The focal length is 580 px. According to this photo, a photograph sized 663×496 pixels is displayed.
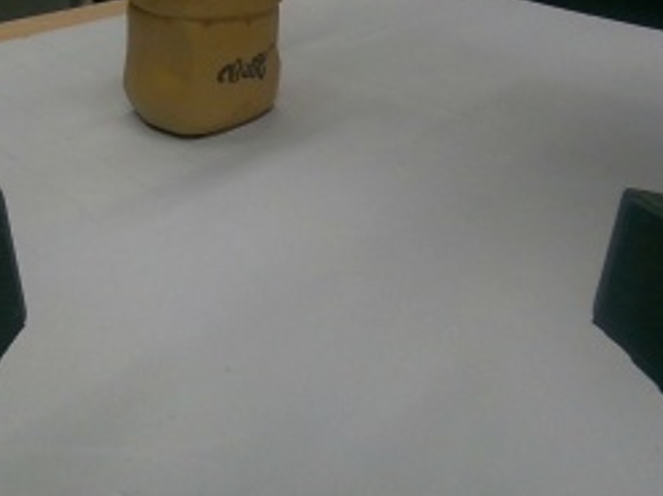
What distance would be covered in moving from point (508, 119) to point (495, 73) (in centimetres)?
7.5

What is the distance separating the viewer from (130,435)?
6.21 inches

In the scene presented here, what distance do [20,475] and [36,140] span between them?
0.621 ft

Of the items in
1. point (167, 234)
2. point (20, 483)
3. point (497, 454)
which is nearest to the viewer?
point (20, 483)

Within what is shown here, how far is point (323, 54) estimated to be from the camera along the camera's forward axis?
41.0 centimetres

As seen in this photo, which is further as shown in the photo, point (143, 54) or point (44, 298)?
point (143, 54)

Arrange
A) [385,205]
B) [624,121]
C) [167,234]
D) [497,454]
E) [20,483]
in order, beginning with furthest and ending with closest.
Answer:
[624,121], [385,205], [167,234], [497,454], [20,483]

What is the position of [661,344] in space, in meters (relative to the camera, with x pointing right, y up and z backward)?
(0.042, -0.012, -0.079)

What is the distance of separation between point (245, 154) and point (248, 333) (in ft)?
0.402

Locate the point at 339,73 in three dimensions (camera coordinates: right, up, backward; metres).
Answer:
(0.004, 0.115, -0.386)

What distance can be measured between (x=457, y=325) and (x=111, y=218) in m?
0.144

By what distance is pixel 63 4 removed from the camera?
165.8cm

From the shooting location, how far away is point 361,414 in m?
0.174

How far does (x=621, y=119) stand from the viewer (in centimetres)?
36.9

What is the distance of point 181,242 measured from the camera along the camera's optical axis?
0.748 ft

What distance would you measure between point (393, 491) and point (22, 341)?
122 millimetres

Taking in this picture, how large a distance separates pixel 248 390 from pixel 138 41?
7.53 inches

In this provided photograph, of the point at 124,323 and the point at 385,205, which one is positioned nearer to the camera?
the point at 124,323

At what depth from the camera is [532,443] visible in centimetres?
17.3

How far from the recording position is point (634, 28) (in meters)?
0.541

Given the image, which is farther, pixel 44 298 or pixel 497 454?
pixel 44 298

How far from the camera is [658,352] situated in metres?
0.079

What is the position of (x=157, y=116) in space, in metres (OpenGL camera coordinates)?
(-0.089, 0.067, -0.289)
